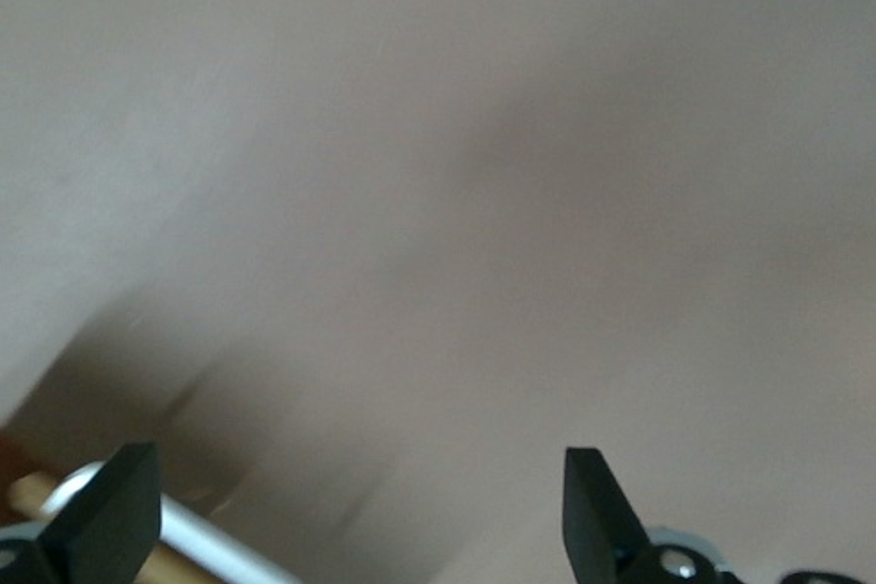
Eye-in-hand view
Query: What's the sideways correction so the jaws line up with the white U-shaped handle at (193, 536) (cm)?
Result: My estimate is 11.7 cm to the left.
Query: Give the up/down error between the gripper's forward axis and the white U-shaped handle at (193, 536), measured in the wrist camera view. In cm, please.
Result: 15.6 cm down in the wrist view.
Query: What advance is still needed to bring the fingertips level with the white U-shaped handle at (193, 536) (cm)?
Result: The white U-shaped handle at (193, 536): 22.2 cm.
